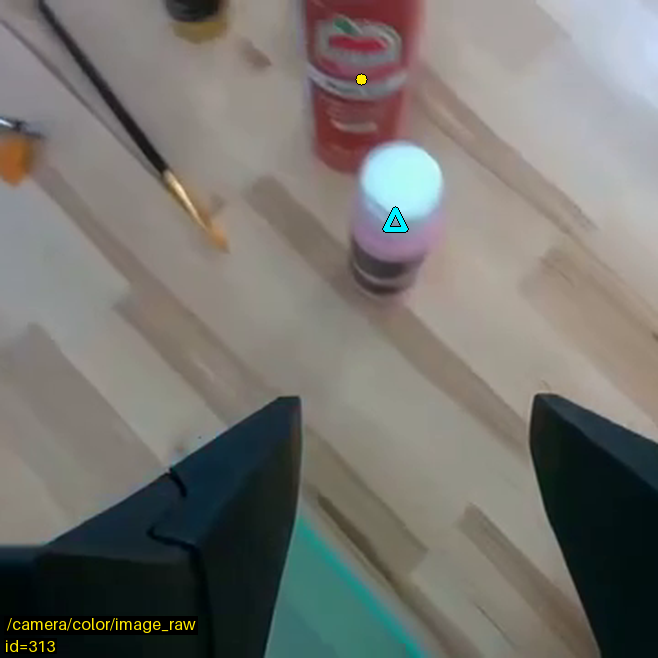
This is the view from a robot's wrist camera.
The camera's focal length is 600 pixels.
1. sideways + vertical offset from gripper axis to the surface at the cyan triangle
Approximately 0.4 centimeters to the left and 1.9 centimeters up.
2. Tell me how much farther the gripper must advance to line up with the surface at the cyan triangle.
9.8 centimeters along the approach axis.
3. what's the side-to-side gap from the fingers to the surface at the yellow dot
That's 1.6 centimeters to the left.
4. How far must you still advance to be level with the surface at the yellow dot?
14.7 centimeters along the approach axis.
